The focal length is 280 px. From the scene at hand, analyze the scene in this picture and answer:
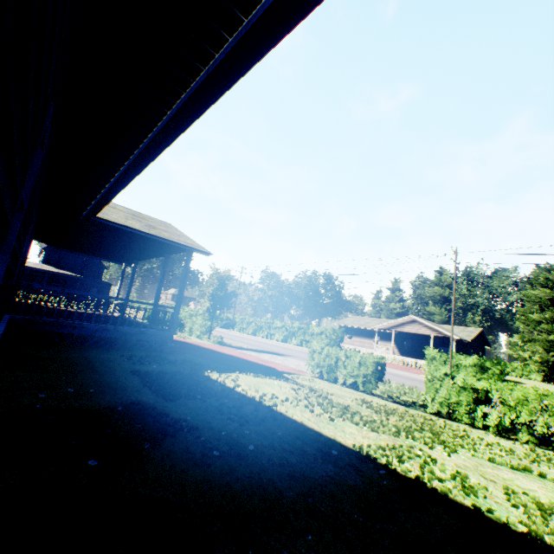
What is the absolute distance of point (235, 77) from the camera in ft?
9.41

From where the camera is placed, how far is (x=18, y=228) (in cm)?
293

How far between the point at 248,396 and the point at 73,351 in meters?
5.63

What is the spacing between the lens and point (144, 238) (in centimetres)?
1088

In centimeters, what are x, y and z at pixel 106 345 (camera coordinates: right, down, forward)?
(-584, 236, 952)

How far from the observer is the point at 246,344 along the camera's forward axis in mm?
29812

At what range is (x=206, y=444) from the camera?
12.3 ft

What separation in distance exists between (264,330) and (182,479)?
4178cm

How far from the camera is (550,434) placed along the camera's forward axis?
9.09m

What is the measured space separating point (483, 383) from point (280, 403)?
857 centimetres

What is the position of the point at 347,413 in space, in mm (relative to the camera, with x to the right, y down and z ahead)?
(1667, 3222, 6547)

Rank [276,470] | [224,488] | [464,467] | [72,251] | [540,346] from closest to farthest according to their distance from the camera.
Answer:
[224,488] → [276,470] → [464,467] → [72,251] → [540,346]

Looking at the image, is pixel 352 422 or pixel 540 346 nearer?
pixel 352 422

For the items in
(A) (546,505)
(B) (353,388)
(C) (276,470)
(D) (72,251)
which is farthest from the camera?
(D) (72,251)

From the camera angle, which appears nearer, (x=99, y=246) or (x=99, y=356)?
(x=99, y=356)

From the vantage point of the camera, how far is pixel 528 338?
6278 cm

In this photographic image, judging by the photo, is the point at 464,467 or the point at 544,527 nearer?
the point at 544,527

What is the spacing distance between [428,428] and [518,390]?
3.92 metres

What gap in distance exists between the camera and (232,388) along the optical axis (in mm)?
6746

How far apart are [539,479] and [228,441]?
4988 millimetres

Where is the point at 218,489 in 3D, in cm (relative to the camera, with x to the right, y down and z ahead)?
(-60, 217, 283)

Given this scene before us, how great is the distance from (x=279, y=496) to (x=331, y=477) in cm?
89

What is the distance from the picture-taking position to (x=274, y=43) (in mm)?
2475
